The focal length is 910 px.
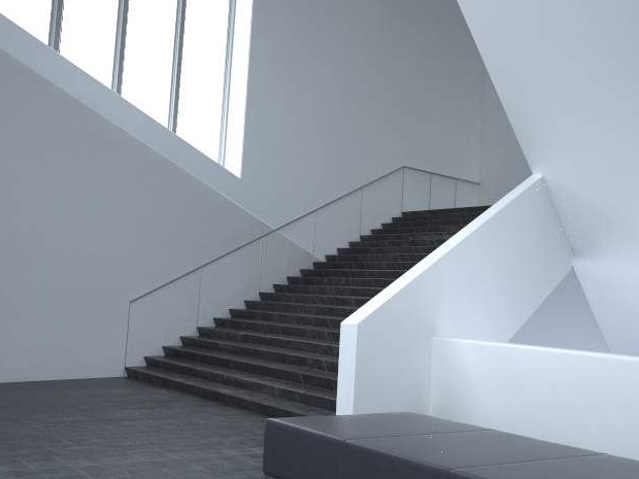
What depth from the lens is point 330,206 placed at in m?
19.9

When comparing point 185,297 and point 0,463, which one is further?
point 185,297

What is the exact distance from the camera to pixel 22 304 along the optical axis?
1469cm

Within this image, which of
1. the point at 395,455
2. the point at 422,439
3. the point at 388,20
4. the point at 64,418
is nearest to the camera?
the point at 395,455

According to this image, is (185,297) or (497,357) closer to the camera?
(497,357)

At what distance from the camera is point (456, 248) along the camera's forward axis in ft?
40.6

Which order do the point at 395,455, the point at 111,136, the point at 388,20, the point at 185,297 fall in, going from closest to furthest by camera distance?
the point at 395,455 < the point at 111,136 < the point at 185,297 < the point at 388,20

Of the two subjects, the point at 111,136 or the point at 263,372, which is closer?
the point at 263,372

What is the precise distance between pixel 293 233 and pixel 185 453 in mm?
10292

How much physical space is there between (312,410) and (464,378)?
1887mm

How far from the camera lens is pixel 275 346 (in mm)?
14755

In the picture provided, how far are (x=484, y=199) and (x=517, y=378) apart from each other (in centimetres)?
1407

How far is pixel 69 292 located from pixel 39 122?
277 cm

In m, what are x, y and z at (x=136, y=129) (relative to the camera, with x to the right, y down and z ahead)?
(-3.18, -1.93, 16.19)

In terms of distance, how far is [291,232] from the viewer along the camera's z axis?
19022 mm

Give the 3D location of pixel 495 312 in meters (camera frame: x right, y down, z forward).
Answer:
(2.61, 1.09, 13.50)

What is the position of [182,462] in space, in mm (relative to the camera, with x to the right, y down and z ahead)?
(-1231, 2020, 8619)

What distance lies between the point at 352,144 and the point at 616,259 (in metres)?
7.11

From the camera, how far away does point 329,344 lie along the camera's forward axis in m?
13.3

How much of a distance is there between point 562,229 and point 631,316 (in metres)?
2.43

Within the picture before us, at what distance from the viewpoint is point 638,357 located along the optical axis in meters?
9.04

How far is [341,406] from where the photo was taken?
406 inches

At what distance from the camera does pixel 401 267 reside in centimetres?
1685
